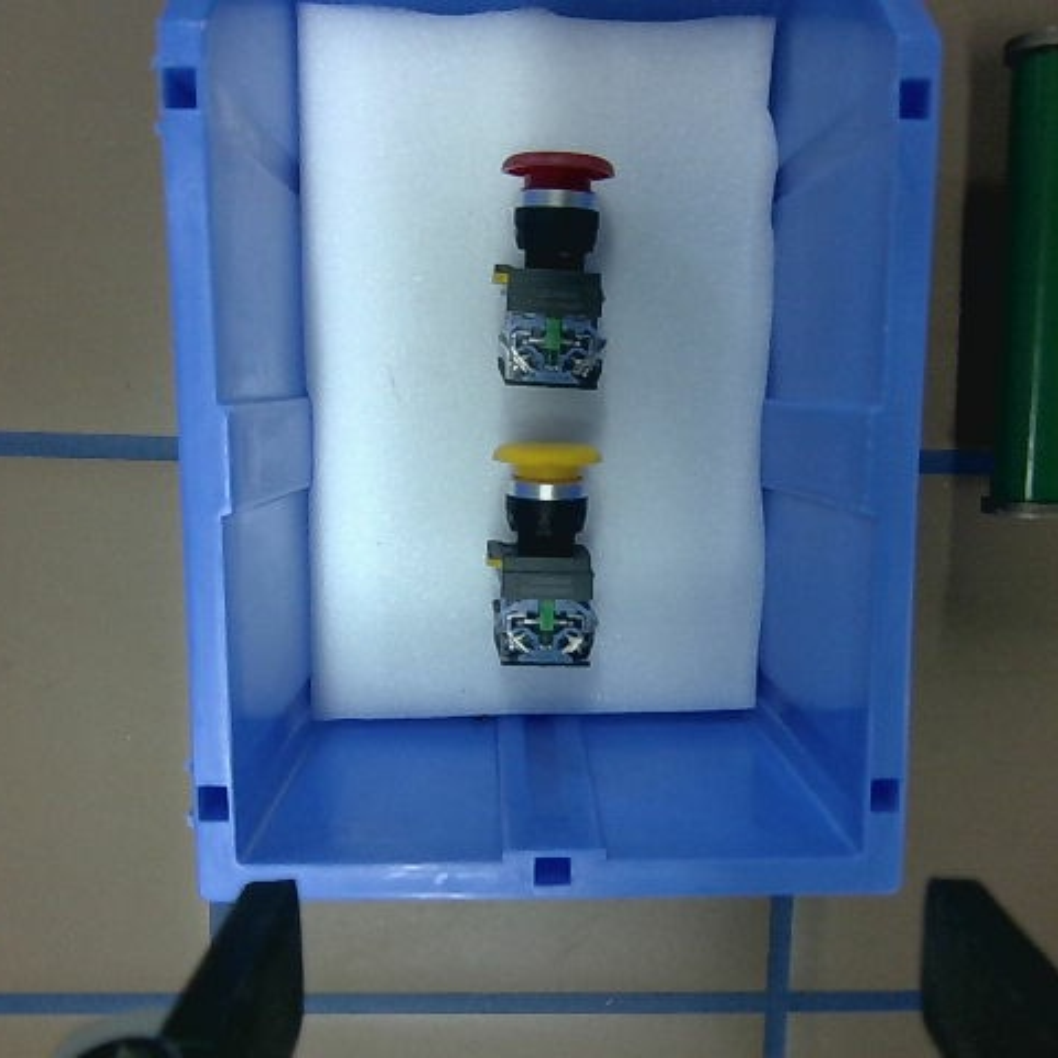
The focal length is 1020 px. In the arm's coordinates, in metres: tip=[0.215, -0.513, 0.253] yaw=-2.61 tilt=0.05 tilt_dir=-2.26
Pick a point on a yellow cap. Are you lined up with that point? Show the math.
Yellow cap: at (538, 461)
Where the gripper would land: (554, 640)
Offset right in the image ≈ -0.003 m
Offset up in the image ≈ 0.063 m
Image right, in the arm's axes = (cos(yaw), sin(yaw)) = (cos(-2.61), sin(-2.61)) = (-0.862, -0.507)
Image up, in the arm's axes = (-sin(yaw), cos(yaw)) = (0.507, -0.862)
Move = offset right × image right + offset up × image up = -0.003 × (-0.862, -0.507) + 0.063 × (0.507, -0.862) = (0.035, -0.053) m
New position = tip + move = (0.215, -0.513) + (0.035, -0.053) = (0.250, -0.566) m
Length of the move = √(0.035² + (-0.053)²) = 0.064 m
Lined up (within 0.02 m)? 0.064 ≥ 0.02, so no
